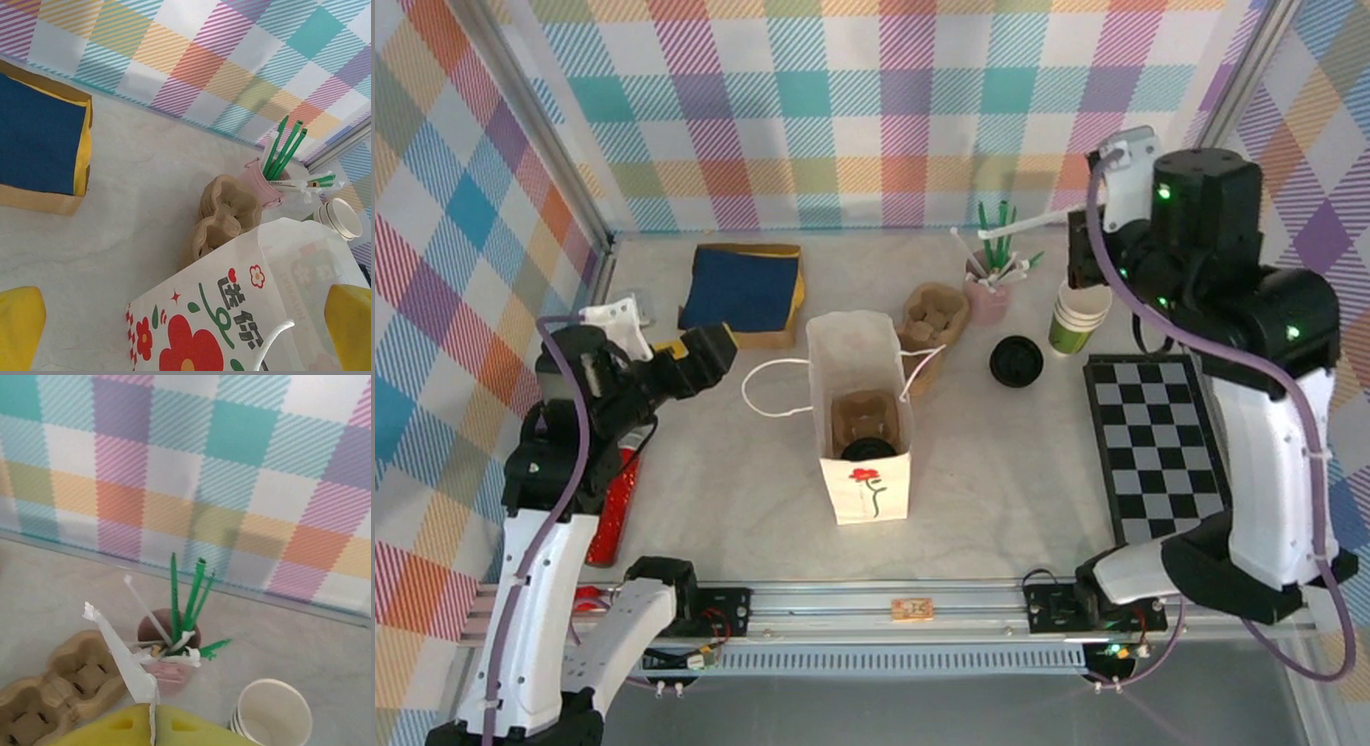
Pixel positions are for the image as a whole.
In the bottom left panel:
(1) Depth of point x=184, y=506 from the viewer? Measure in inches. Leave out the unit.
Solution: 27
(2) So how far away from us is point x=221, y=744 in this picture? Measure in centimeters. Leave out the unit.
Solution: 7
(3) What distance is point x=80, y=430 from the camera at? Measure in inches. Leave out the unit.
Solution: 24
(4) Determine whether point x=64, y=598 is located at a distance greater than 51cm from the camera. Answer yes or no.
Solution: yes
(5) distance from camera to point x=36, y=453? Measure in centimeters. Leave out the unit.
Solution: 65
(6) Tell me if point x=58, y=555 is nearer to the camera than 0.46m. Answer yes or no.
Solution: no
